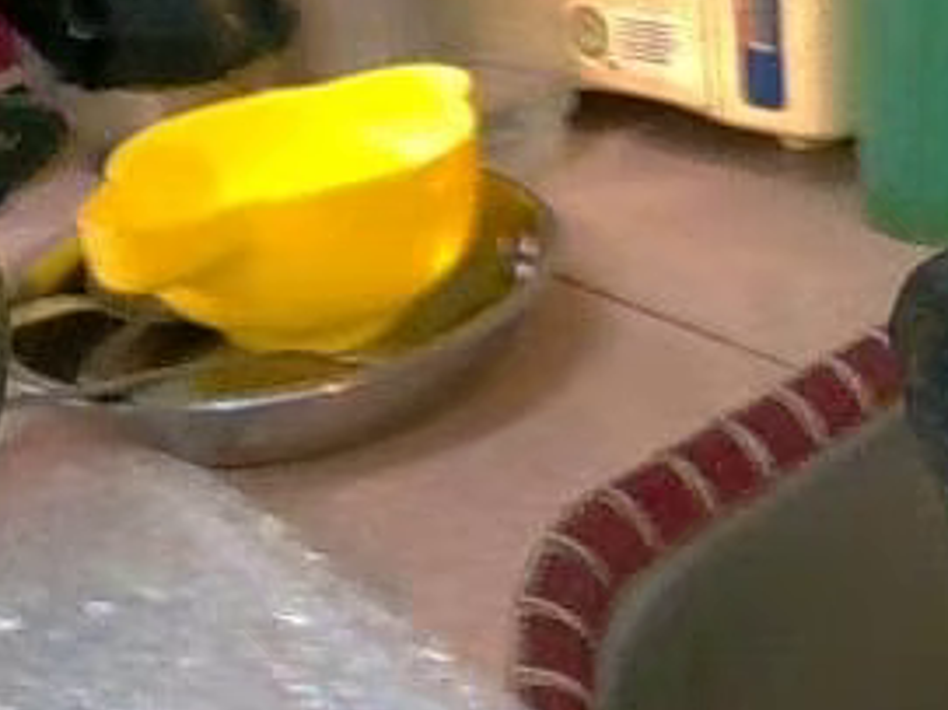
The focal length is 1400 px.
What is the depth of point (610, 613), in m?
0.288
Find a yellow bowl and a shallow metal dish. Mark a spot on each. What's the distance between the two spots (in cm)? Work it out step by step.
Yellow bowl: at (292, 218), depth ≈ 35.0 cm
Shallow metal dish: at (222, 410), depth ≈ 33.0 cm
Gap across the image ≈ 4.8 cm
Depth gap = 35.0 - 33.0 = 2.0 cm
Total distance = √(gap across the image² + depth gap²) = √(4.8² + 2.0²) = 5.2 cm
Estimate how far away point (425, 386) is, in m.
0.340
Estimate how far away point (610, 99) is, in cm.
54.7
